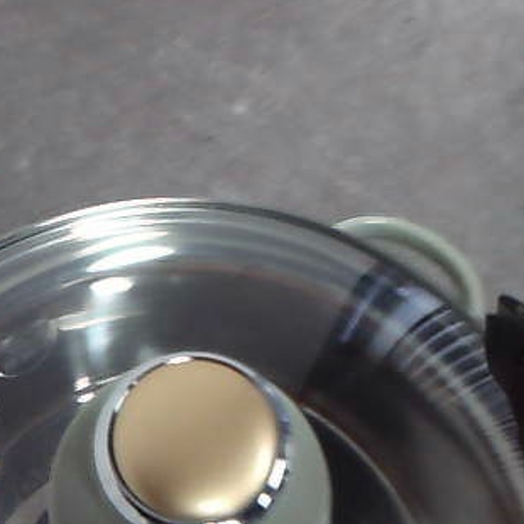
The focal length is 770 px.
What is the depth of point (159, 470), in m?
0.174
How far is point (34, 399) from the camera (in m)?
0.287
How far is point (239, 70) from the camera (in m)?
0.574
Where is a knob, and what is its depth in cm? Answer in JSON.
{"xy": [196, 448], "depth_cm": 17.8}
